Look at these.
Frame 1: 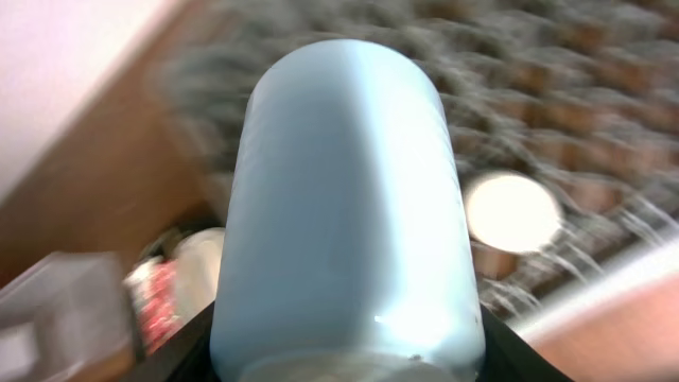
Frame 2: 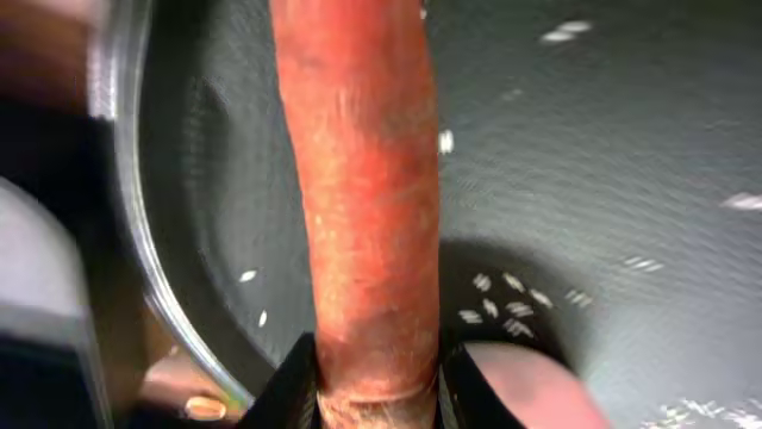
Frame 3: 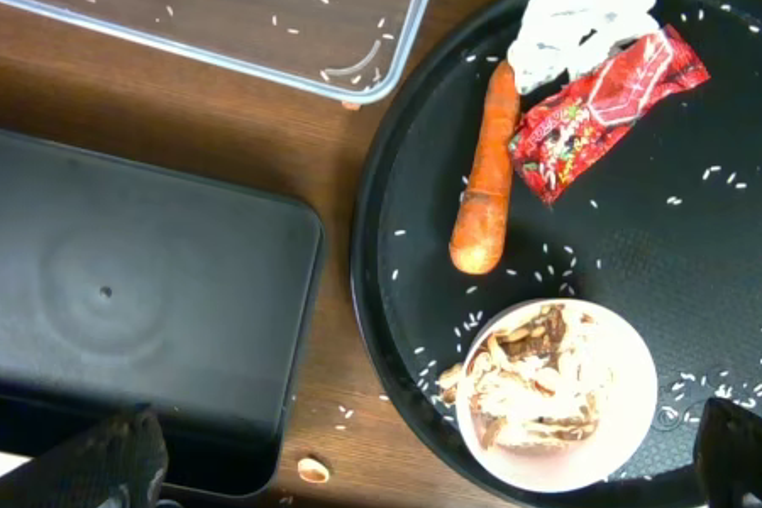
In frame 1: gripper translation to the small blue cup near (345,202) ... Right by 0.2 cm, then up by 3.7 cm, then back by 0.4 cm
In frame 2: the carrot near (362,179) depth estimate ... 6.4 cm
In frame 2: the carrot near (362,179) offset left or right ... Left by 0.2 cm
